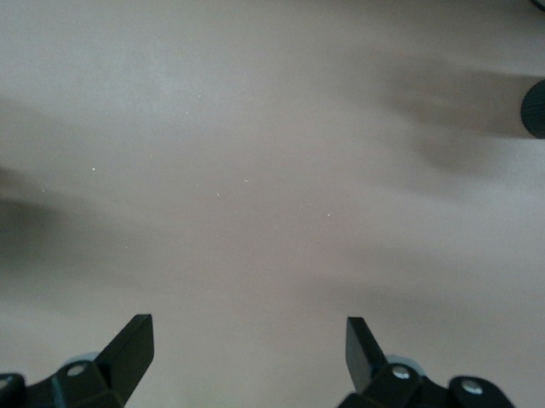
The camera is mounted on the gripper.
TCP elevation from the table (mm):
405
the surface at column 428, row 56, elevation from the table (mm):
0
